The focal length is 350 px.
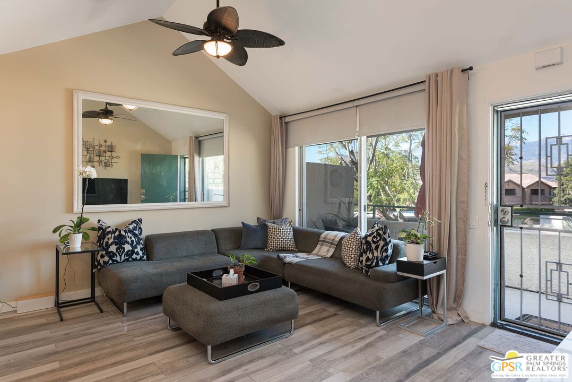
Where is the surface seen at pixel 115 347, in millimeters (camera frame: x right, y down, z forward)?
(-1384, 1272, 2838)

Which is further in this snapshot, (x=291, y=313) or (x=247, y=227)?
(x=247, y=227)

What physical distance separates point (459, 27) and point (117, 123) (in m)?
3.83

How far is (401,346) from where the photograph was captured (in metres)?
2.86

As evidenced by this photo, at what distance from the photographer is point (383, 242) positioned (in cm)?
357

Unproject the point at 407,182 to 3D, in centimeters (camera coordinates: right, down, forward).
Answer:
(144, -10, 416)

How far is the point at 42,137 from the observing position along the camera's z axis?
3811 mm

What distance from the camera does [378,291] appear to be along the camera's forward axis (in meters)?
3.25

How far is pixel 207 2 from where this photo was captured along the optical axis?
407 cm

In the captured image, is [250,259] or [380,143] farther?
[380,143]

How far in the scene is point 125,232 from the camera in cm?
403

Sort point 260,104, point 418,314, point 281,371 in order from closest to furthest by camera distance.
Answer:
1. point 281,371
2. point 418,314
3. point 260,104

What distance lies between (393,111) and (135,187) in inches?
129

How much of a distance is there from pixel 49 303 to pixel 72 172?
4.71 ft

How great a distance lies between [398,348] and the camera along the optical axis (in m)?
2.83

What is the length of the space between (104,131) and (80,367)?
268 cm

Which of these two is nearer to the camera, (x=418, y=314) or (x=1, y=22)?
(x=1, y=22)

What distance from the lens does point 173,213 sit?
15.6 ft

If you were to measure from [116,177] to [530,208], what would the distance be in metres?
4.44

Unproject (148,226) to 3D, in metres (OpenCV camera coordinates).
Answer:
(-1.78, 0.46, 4.53)

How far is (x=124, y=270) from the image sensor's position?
3.63 m

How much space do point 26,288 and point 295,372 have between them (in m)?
3.14

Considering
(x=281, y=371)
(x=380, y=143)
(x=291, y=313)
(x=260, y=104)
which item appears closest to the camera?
(x=281, y=371)
